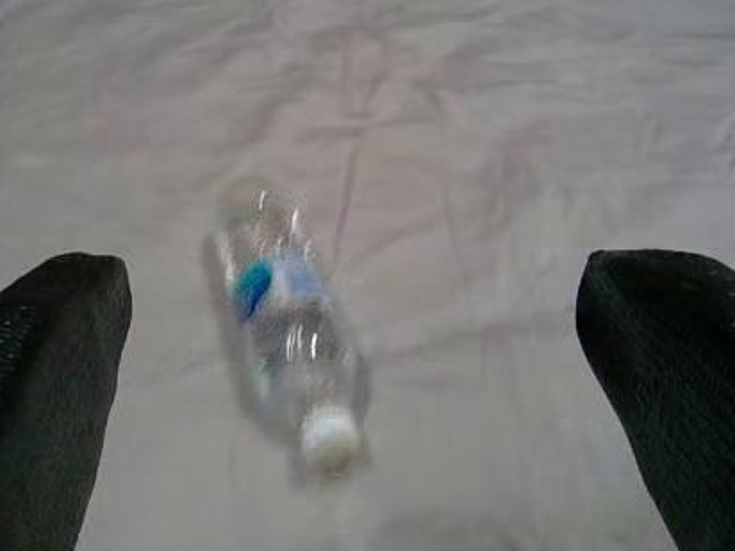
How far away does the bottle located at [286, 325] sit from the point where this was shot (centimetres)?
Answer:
39.2 cm.
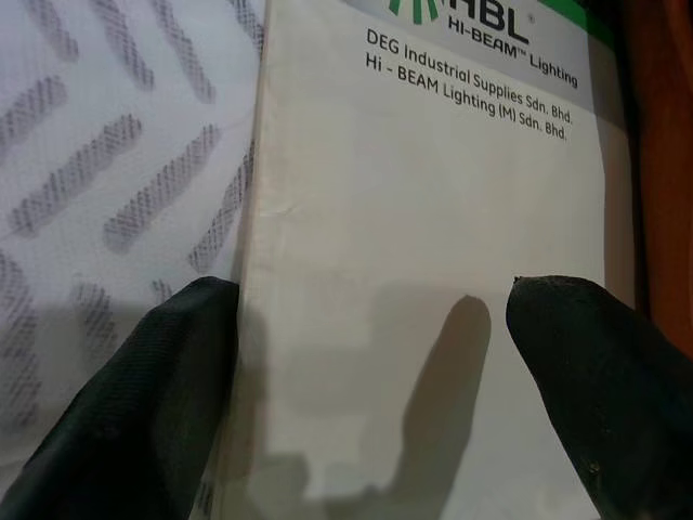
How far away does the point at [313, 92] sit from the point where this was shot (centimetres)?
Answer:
10.9 cm.
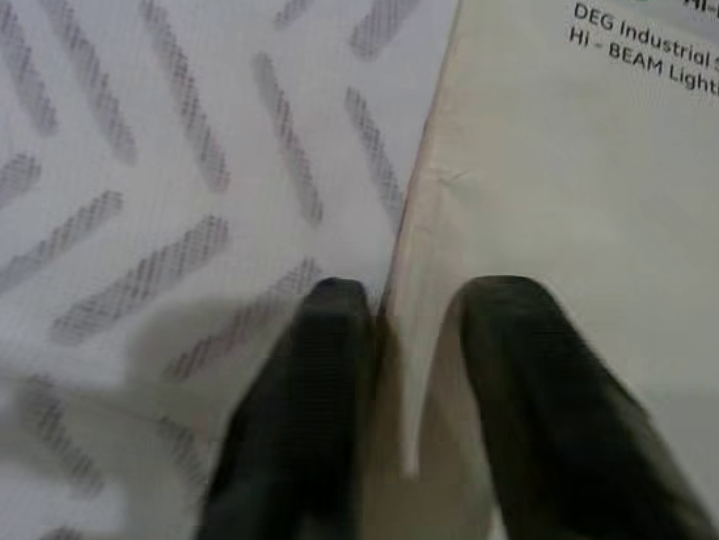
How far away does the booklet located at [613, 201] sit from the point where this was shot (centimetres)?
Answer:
11.4 cm.
